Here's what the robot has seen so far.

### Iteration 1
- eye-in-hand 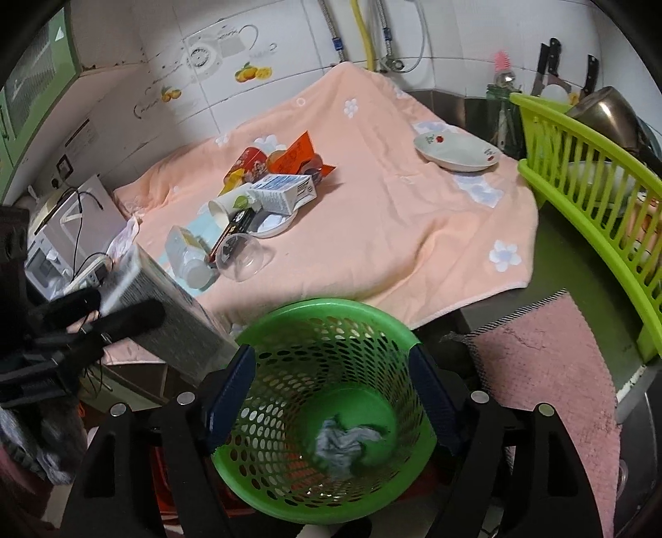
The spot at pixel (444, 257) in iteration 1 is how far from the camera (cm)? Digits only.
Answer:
28.2

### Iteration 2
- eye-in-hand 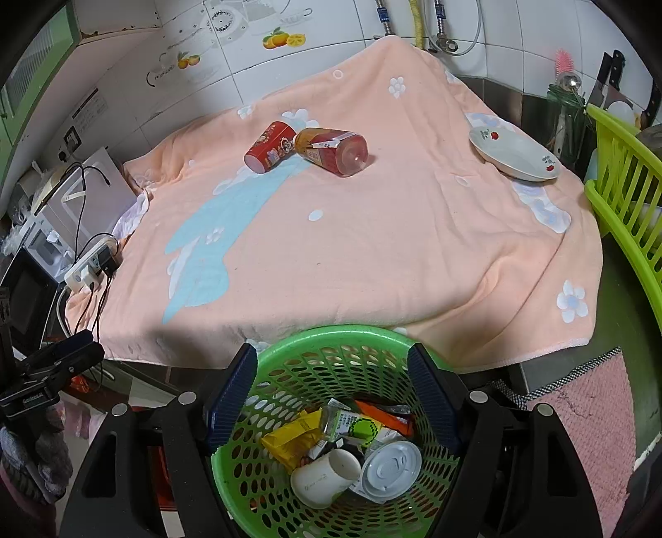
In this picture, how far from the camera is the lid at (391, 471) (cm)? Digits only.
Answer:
27.5
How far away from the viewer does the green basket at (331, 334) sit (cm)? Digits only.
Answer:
26.5
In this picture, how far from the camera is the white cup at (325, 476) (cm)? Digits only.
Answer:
25.0

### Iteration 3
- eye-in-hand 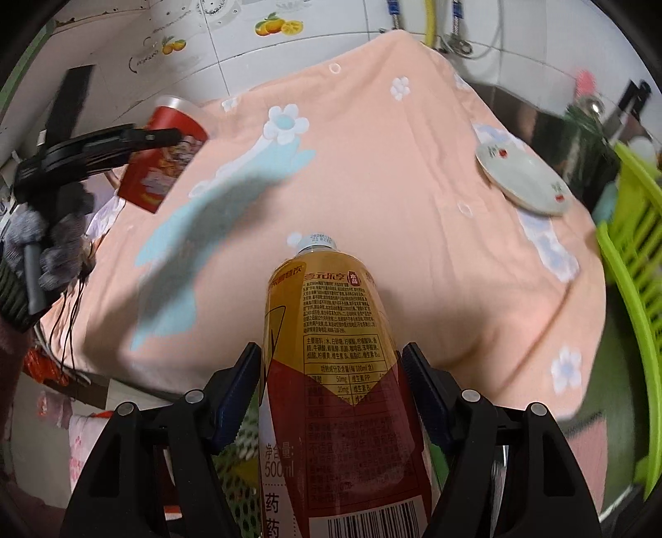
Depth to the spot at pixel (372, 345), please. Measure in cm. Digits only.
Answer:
10.0
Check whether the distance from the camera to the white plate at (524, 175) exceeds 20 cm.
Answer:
Yes
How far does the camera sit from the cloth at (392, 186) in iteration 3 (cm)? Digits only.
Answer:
33.6
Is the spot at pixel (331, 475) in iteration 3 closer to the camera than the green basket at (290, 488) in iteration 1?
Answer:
Yes
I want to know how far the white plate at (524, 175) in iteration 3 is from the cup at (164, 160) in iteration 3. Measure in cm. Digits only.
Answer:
51.7
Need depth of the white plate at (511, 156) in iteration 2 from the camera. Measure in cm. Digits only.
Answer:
34.1
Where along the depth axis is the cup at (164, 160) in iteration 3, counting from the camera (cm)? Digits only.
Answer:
18.4
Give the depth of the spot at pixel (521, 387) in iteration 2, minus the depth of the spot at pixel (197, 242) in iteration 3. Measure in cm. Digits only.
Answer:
-16.9
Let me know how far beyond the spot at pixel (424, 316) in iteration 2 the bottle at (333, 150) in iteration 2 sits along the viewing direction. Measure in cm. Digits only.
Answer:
10.1
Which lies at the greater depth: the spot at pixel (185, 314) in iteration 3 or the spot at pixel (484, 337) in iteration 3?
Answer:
spot at pixel (185, 314) in iteration 3
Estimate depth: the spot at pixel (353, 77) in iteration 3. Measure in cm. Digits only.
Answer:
38.1
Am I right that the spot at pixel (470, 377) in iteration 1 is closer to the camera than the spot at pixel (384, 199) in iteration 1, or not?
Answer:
Yes
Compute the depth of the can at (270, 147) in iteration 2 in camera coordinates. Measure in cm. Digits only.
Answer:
44.2
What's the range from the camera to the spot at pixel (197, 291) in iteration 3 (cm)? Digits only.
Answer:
28.3
